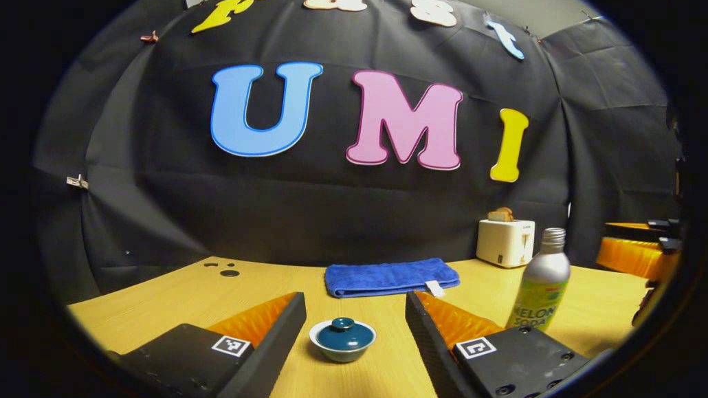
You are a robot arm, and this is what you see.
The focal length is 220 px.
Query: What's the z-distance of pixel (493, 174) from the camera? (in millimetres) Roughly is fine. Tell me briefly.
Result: Pixel (493, 174) sits about 648 mm away.
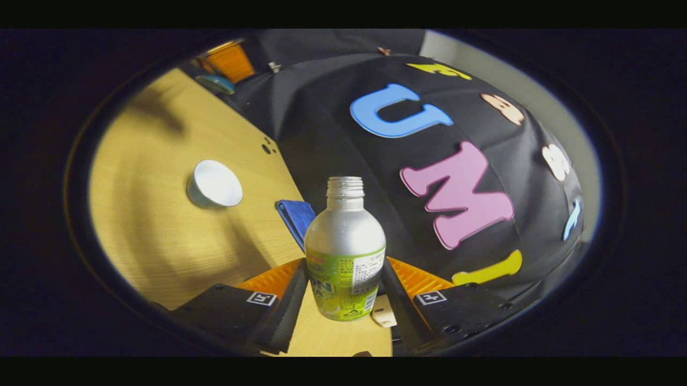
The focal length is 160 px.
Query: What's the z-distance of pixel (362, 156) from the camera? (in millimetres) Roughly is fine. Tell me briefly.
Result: Pixel (362, 156) sits about 483 mm away.
